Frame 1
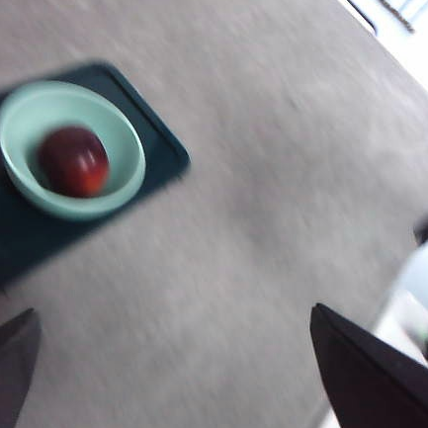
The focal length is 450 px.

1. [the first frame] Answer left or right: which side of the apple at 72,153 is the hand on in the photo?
Right.
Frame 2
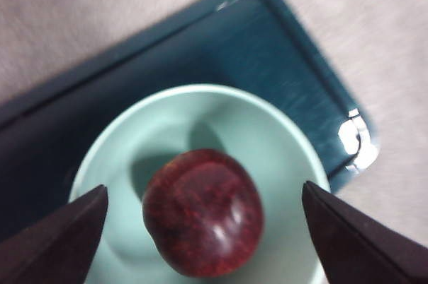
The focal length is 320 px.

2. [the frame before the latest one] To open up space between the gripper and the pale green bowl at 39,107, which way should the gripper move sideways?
Right.
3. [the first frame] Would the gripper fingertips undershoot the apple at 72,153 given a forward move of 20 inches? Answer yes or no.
No.
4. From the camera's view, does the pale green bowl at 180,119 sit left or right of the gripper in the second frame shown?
Left.
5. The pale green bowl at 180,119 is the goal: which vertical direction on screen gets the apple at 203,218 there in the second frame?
Up.
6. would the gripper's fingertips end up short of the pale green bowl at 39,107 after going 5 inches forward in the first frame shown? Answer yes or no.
Yes.
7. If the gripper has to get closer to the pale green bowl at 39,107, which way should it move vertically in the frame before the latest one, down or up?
Up.
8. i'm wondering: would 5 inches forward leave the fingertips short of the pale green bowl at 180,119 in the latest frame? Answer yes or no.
No.
